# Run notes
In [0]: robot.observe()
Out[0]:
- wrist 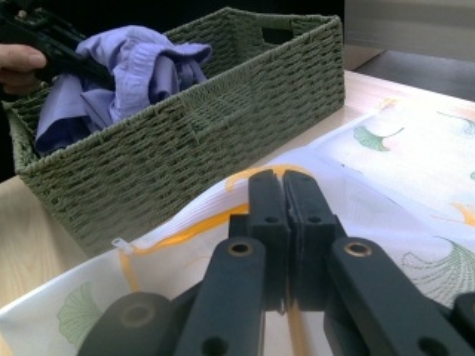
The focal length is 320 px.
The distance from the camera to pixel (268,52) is 35 cm.
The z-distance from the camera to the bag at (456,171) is 31 cm.
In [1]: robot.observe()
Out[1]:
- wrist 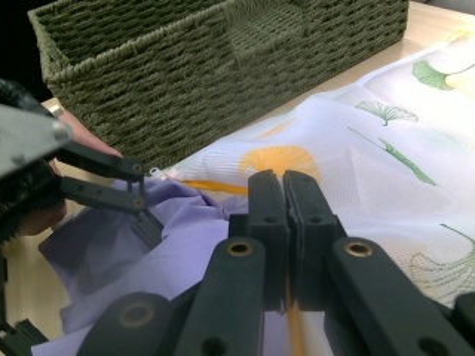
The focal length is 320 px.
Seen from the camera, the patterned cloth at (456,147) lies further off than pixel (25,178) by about 8 cm.
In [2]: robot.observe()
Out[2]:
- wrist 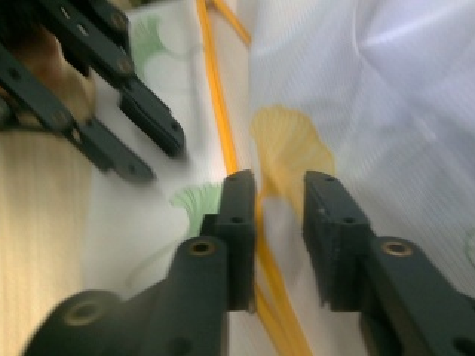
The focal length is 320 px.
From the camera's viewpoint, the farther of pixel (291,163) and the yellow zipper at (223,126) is the yellow zipper at (223,126).
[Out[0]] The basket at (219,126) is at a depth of 35 cm.
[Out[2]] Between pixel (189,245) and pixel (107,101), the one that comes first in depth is pixel (189,245).
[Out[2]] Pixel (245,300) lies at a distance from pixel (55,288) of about 13 cm.
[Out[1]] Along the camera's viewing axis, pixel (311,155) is 25 cm out.
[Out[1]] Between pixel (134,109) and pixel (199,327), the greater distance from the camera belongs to pixel (134,109).
